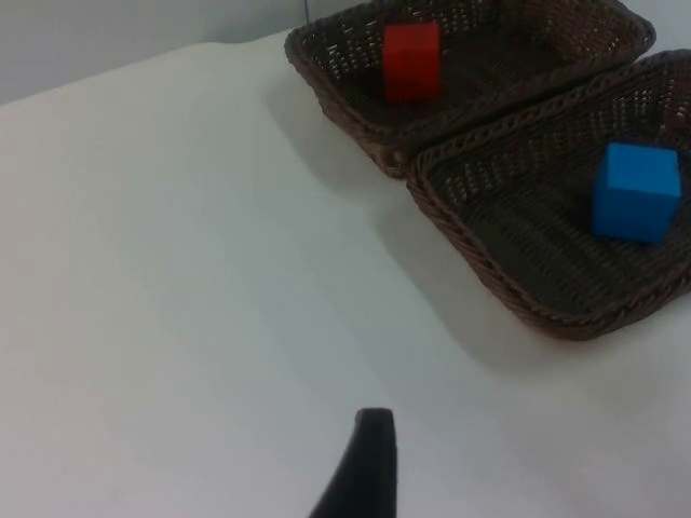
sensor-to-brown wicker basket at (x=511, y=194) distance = 532 mm
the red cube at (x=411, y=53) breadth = 49 mm
